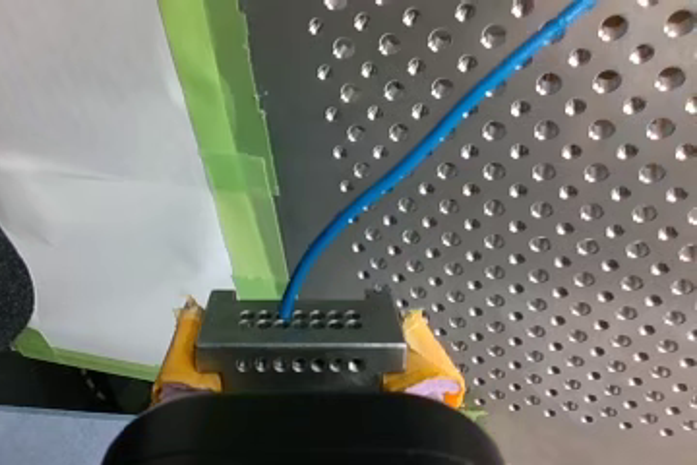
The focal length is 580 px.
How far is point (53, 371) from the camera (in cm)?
87.6
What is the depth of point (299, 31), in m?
0.250
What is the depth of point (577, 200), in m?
0.255
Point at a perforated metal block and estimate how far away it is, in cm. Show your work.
Location: (330, 351)
Endpoints: (198, 341), (403, 341)
Size in pixels = 403 − 198 = 205 px
Real size ≈ 4.0 cm
Distance from the camera = focal length × real size ÷ size in pixels = 580 × 4.0 ÷ 205 = 11.3 cm
